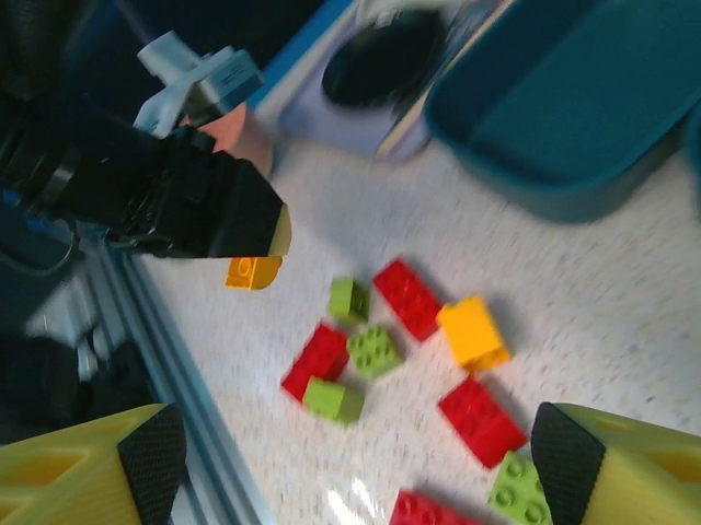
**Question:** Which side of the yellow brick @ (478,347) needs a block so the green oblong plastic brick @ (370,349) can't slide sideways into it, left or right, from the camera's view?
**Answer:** Left

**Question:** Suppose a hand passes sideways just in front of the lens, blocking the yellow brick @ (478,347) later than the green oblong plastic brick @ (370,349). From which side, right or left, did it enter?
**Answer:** Left

